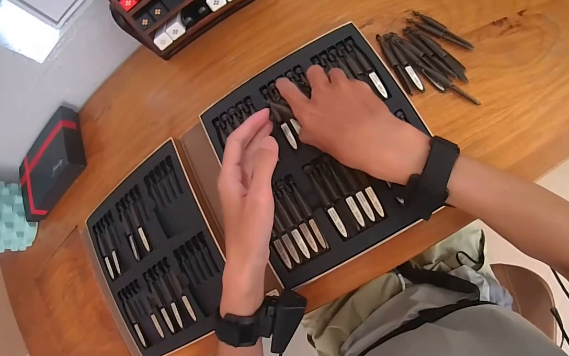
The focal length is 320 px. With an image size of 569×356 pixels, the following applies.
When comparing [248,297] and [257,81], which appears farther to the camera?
[257,81]

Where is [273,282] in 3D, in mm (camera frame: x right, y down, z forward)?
(-15, 115, 347)

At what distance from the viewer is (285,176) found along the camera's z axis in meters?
0.361

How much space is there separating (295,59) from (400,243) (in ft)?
0.812

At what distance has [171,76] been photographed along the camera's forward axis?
452mm

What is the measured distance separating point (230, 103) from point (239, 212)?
17.3 cm

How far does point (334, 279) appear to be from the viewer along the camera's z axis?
0.346 metres

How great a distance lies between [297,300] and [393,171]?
0.159m

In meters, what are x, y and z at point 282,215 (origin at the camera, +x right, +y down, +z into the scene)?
(-0.002, 0.041, 0.358)

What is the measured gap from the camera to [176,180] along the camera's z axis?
410 millimetres

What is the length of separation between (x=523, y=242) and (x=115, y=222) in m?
0.505

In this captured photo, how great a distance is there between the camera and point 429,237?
0.323 m

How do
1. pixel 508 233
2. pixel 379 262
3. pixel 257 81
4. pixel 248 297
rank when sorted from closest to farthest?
1. pixel 508 233
2. pixel 248 297
3. pixel 379 262
4. pixel 257 81

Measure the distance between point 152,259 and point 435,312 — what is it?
1.373 feet

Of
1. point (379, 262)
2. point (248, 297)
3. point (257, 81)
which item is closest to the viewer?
point (248, 297)

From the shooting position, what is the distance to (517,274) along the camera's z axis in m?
0.514

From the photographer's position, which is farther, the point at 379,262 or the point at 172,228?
the point at 172,228

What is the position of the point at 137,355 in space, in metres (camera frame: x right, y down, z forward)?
(-0.254, 0.271, 0.423)

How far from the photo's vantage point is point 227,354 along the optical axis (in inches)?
10.86

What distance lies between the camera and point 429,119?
1.101 feet

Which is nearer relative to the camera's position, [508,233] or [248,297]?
[508,233]

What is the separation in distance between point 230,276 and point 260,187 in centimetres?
8.6

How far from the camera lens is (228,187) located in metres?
0.278
